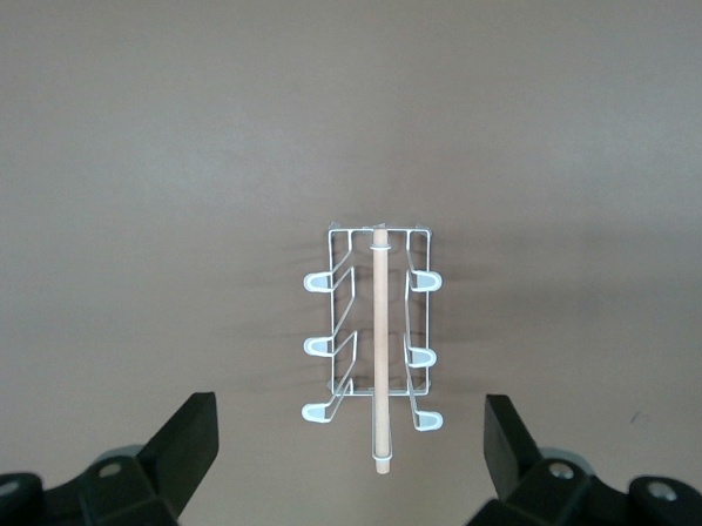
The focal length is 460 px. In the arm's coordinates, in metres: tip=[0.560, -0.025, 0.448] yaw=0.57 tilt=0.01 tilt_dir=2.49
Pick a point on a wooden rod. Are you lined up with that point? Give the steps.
Wooden rod: pixel (382, 425)
Going straight down, the gripper lands at: (373, 269)
Gap right in the picture ≈ 0.010 m
Gap up in the picture ≈ -0.137 m
Picture right, in the arm's axes = (cos(yaw), sin(yaw)) = (cos(0.57), sin(0.57)) = (0.842, 0.540)
Picture up, in the arm's axes = (-sin(yaw), cos(yaw)) = (-0.540, 0.842)
Move = gap right × picture right + gap up × picture up = 0.010 × (0.842, 0.540) + (-0.137) × (-0.540, 0.842) = (0.082, -0.110) m
Target = tip + move = (0.560, -0.025) + (0.082, -0.110) = (0.642, -0.135) m
Distance to move = √(0.082² + (-0.110)²) = 0.137 m
Lined up (within 0.02 m)? 0.137 ≥ 0.02, so no
